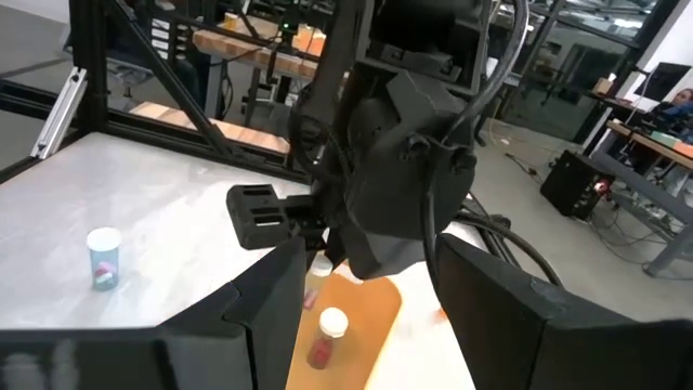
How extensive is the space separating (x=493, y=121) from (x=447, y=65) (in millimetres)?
4922

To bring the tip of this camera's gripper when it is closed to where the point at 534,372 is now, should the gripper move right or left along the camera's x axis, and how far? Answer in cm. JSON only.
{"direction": "right", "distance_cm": 2.3}

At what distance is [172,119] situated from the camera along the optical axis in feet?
2.303

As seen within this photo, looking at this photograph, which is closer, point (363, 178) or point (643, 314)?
point (363, 178)

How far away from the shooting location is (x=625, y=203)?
302.7 centimetres

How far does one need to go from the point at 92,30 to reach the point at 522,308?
670mm

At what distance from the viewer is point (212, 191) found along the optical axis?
1.807 feet

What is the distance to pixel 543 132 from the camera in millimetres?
4621

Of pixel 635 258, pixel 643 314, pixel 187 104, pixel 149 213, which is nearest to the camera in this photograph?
pixel 149 213

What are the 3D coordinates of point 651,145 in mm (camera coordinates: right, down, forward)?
(2370, -364, 2704)

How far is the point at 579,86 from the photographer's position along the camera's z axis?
428.9cm

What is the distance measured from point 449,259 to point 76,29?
0.658 m

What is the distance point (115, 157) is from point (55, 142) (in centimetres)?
8.0

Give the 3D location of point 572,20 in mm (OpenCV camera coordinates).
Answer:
(2595, -1973, 3992)

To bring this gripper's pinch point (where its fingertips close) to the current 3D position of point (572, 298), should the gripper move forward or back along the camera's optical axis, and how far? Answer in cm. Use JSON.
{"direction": "back", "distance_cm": 4.3}

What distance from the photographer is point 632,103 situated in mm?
3328

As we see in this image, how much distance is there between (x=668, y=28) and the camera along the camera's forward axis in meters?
3.854

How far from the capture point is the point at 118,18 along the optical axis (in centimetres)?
52.1

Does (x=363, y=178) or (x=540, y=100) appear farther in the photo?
(x=540, y=100)

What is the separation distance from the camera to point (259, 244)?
9.44 inches

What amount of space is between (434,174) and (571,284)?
2.492 metres

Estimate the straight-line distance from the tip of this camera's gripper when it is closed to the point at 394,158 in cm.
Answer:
5.9

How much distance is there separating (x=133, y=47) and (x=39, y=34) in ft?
12.959

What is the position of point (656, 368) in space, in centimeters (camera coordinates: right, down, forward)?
(3.6, 2.1, 4.1)

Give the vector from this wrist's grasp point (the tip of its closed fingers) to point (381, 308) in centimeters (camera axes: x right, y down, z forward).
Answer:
(2.7, 10.2, 25.9)

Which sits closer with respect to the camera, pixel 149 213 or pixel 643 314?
pixel 149 213

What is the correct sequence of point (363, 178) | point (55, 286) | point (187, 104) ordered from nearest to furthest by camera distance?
1. point (363, 178)
2. point (55, 286)
3. point (187, 104)
